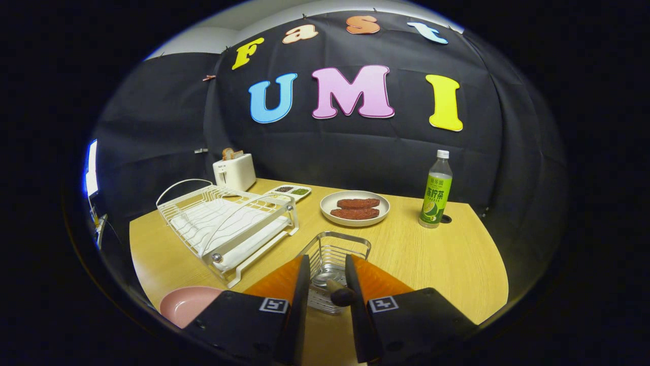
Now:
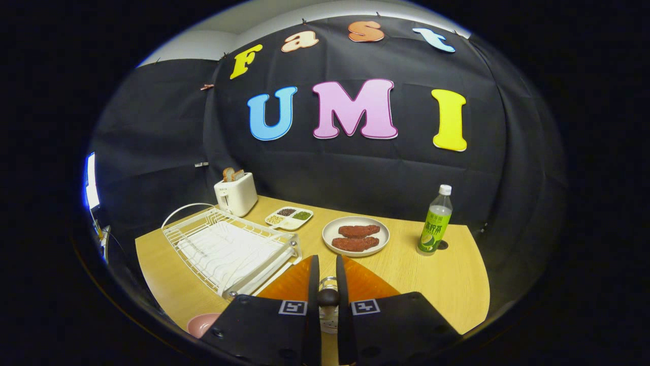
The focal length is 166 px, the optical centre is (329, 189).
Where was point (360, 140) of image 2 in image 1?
[358, 119]
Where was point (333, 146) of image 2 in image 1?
[332, 126]
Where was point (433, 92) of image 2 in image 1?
[428, 77]
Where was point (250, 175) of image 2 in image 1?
[249, 155]
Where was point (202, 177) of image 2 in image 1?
[202, 163]
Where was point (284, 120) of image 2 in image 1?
[284, 103]
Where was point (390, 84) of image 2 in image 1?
[385, 69]
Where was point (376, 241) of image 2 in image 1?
[376, 211]
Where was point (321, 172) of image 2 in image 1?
[320, 151]
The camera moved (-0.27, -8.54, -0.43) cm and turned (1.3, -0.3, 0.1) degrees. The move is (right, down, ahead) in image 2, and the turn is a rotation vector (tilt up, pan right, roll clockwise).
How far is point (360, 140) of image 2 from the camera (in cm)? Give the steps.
In image 1: (358, 119)
Lens distortion: too large to triangulate
Depth ≈ 59.6 cm
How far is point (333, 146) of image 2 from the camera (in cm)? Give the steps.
In image 1: (332, 126)
Lens distortion: too large to triangulate
Depth ≈ 63.8 cm
